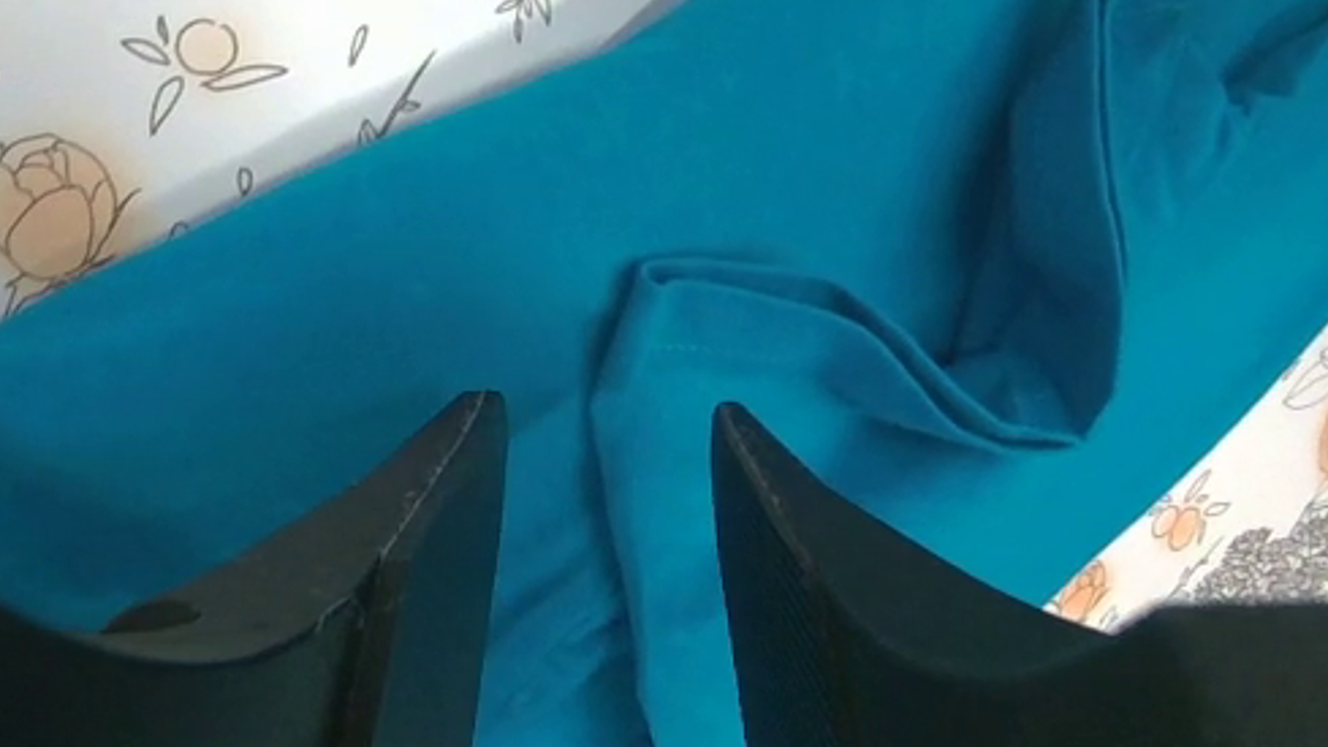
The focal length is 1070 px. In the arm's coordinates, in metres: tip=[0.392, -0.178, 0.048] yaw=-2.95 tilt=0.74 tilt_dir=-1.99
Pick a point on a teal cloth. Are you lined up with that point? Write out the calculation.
Teal cloth: at (989, 186)
Where the gripper would land if lowered vertically: (554, 386)
Error right in the picture ≈ 0.084 m
Error up in the picture ≈ 0.023 m
Picture right, in the arm's axes = (cos(yaw), sin(yaw)) = (cos(-2.95), sin(-2.95)) = (-0.982, -0.190)
Picture up, in the arm's axes = (-sin(yaw), cos(yaw)) = (0.190, -0.982)
Move = error right * picture right + error up * picture up = 0.084 * (-0.982, -0.190) + 0.023 * (0.190, -0.982) = (-0.078, -0.039) m
Goal = tip + move = (0.392, -0.178) + (-0.078, -0.039) = (0.314, -0.217) m
Length of the move = sqrt((-0.078)^2 + (-0.039)^2) = 0.087 m
Lined up (within 0.02 m)? 0.087 >= 0.02, so no
